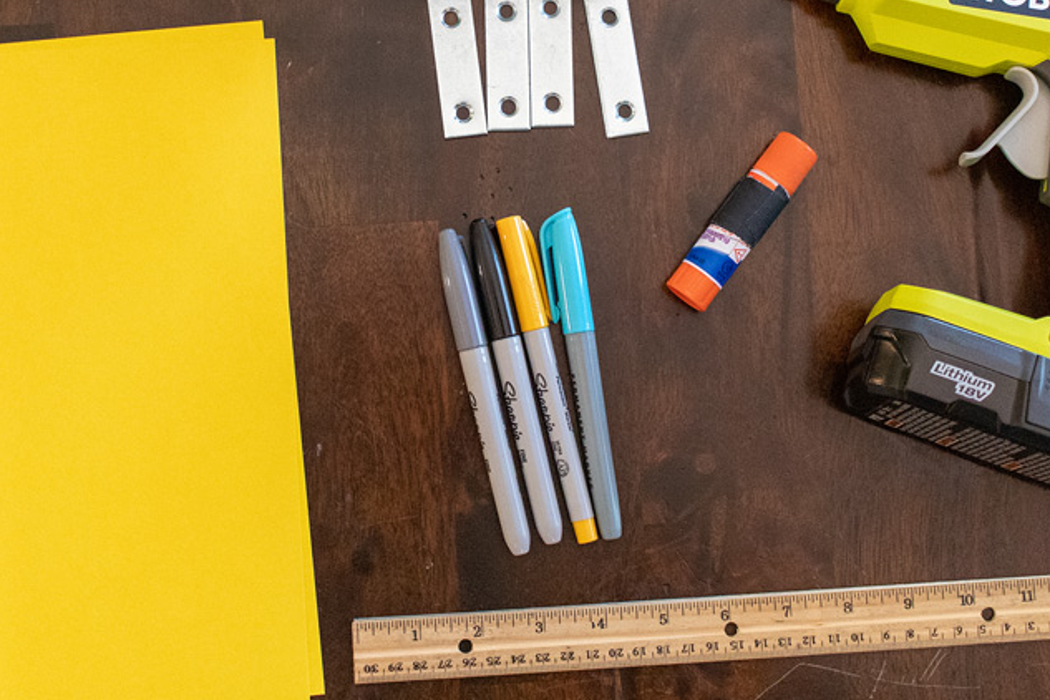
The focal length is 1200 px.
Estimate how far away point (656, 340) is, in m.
0.490
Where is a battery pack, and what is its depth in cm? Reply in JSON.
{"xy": [1015, 408], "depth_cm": 44.9}
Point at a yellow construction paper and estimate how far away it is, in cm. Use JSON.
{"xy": [29, 392], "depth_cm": 48.4}
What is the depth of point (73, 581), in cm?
47.8
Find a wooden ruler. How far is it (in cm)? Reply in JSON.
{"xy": [725, 627], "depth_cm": 47.8}
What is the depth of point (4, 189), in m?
0.491
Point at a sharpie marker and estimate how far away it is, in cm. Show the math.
Pixel: (548, 369)
Edge pixels: (511, 216), (588, 541)
Size in the image = √((588 - 511)² + (541 - 216)²) = 334 px
Actual size ≈ 13.3 cm
Distance from the camera = focal length × actual size / size in the image = 1200 × 13.3 / 334 = 47.8 cm
